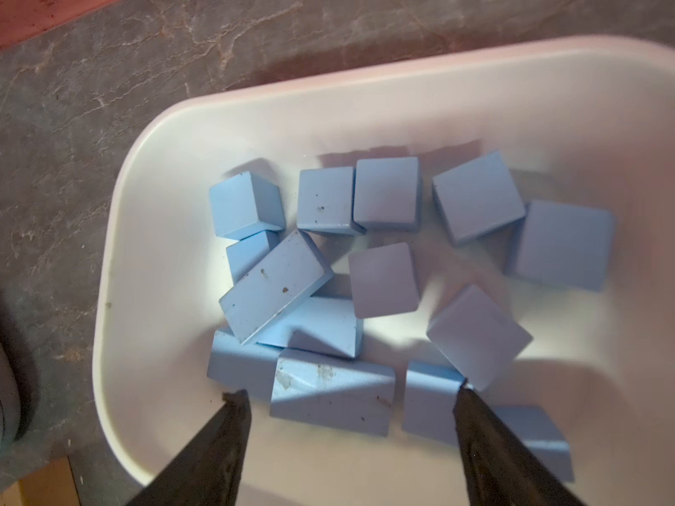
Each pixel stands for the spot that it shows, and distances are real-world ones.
Operator: Distance of the spot at pixel column 471, row 270 relative to the spot at pixel column 232, row 224?
Robot: Approximately 134 millimeters
Operator: For the spot at pixel column 414, row 184 and the spot at pixel column 653, row 76, which is farther from the camera?
Robot: The spot at pixel column 414, row 184
Operator: Calculate the distance from the spot at pixel column 653, row 76 to the spot at pixel column 124, row 263.
Robot: Approximately 223 millimeters
Operator: What distance separates the spot at pixel column 124, row 263 from the camera?
Robot: Approximately 152 millimeters
